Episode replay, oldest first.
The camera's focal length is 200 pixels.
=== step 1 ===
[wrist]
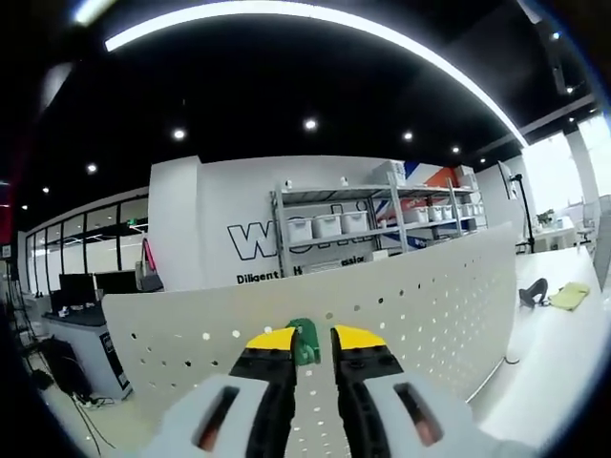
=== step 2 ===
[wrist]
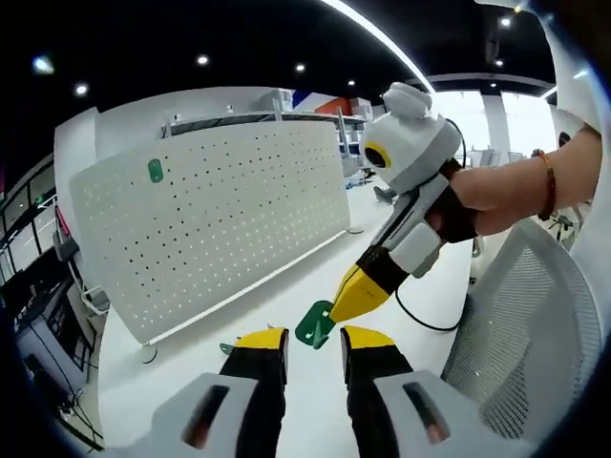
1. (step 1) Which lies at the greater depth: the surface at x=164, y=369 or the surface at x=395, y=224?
The surface at x=395, y=224
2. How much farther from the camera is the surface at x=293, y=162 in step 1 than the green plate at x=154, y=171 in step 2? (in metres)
2.55 meters
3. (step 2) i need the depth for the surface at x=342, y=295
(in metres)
About 0.13 meters
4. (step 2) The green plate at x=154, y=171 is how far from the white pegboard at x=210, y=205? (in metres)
About 0.14 meters
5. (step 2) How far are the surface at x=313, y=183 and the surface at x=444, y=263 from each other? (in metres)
About 0.40 meters
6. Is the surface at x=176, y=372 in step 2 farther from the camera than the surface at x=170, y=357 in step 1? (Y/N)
Y
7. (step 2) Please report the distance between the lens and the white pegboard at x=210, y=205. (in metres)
About 0.36 meters
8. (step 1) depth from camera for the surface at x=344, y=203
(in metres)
About 2.92 meters
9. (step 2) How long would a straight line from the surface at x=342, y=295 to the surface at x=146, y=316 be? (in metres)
About 0.40 meters
